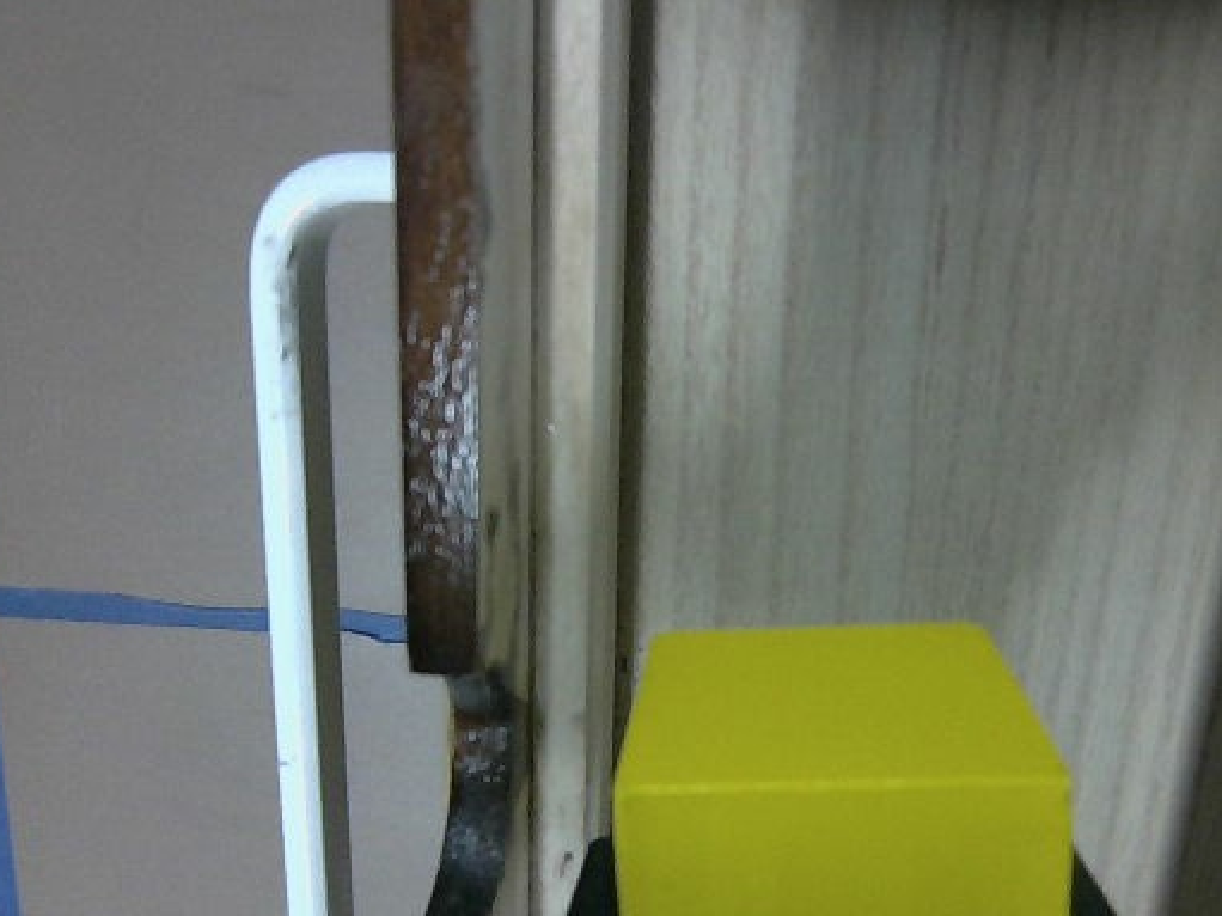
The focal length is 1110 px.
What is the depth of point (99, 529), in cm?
33.5
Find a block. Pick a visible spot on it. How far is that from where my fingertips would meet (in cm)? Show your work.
Where the fingertips would meet: at (826, 897), depth ≈ 16.0 cm
Block: at (842, 795), depth ≈ 12.5 cm
Forward = object depth - fingertip depth = 12.5 - 16.0 = -3.5 cm
Right of the fingertips ≈ -0.1 cm
Down from the fingertips ≈ -2.4 cm
Total distance = √(forward² + right² + down²) = √((-3.5)² + (-0.1)² + (-2.4)²) = 4.2 cm
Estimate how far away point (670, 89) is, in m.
0.19
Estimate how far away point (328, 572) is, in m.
0.19
